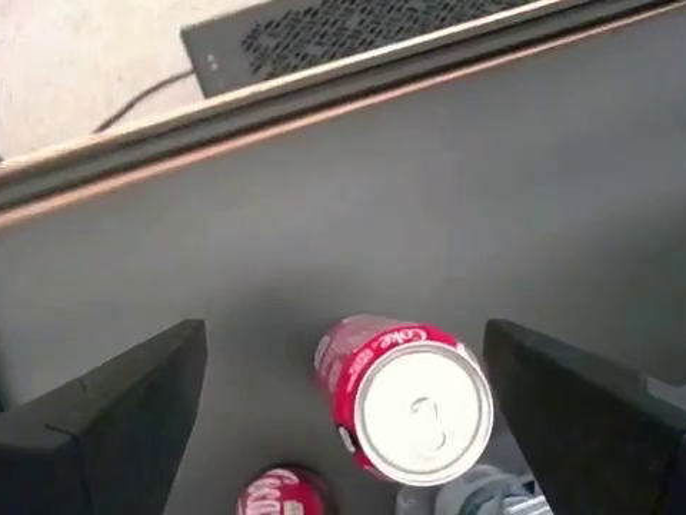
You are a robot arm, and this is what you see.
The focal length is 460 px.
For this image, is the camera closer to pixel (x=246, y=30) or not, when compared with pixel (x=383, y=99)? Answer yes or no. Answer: no
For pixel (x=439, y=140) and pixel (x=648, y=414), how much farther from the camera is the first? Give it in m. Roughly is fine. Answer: 0.26
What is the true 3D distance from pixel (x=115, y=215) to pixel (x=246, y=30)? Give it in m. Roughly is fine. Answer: 0.39
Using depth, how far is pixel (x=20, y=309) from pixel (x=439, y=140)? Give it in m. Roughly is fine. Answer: 0.30
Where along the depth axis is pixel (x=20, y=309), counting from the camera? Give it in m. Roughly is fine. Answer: 0.28
